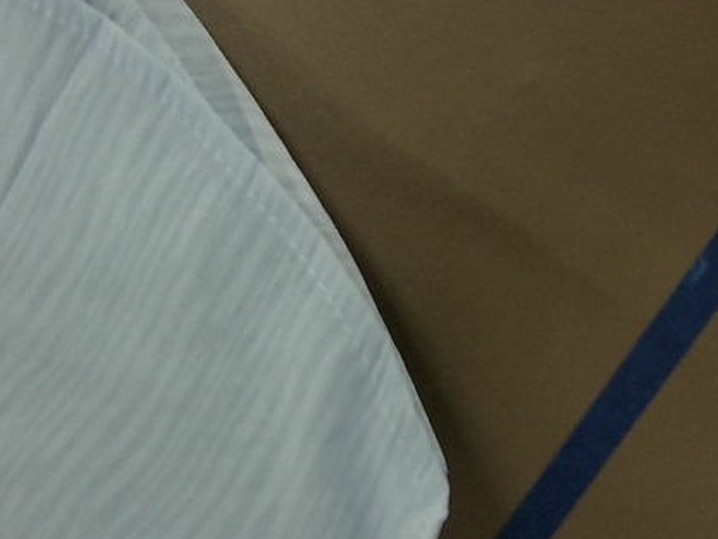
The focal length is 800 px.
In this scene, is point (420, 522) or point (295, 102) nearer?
point (420, 522)

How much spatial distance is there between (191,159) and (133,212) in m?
0.020

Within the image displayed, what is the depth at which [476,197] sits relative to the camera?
18.8cm

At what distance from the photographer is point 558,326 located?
18.7cm

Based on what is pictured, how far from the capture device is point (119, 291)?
0.196m

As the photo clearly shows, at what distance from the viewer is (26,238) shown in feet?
0.652

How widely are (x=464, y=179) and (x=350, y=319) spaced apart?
0.140 ft

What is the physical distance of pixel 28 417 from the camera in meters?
0.200

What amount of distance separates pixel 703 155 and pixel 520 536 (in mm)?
97

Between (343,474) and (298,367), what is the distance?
0.085ft

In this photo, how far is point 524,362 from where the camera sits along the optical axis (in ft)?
0.618

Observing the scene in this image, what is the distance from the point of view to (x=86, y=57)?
0.194 m

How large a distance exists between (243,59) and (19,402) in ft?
0.337

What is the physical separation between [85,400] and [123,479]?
22 mm

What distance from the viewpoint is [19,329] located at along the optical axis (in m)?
0.200

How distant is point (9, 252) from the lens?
19.9 centimetres

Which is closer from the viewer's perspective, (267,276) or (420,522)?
(420,522)

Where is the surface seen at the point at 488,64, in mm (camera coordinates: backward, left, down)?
(-186, -30, -48)

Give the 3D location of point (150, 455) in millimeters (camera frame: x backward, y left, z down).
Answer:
(-196, 51, 45)

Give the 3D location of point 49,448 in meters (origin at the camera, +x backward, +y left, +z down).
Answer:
(-0.199, 0.077, 0.045)

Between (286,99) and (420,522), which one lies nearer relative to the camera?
(420,522)
